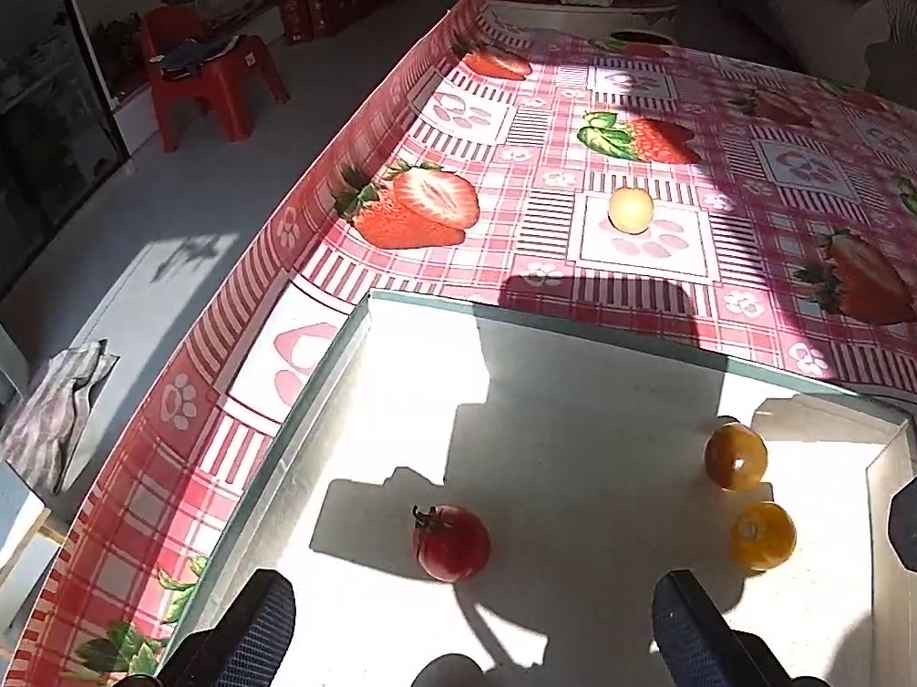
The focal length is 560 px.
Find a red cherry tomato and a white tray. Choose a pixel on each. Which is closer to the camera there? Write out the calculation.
Red cherry tomato: pixel (448, 538), depth ≈ 15.6 cm
White tray: pixel (570, 435), depth ≈ 19.6 cm
Comparison: 15.6 < 19.6
Closer to the camera: red cherry tomato
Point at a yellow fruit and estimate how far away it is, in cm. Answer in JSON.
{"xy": [732, 451], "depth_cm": 17.0}
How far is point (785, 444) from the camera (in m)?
0.184
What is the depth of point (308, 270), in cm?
23.4
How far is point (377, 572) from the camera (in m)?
0.170
